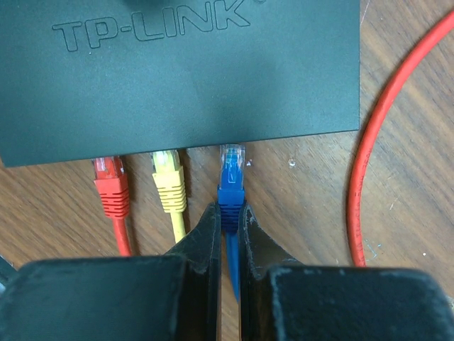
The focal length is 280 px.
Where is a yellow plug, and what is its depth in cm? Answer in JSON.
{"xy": [167, 174], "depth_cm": 13.2}
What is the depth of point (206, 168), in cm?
14.6
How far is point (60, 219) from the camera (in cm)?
16.0
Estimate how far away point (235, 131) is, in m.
0.12
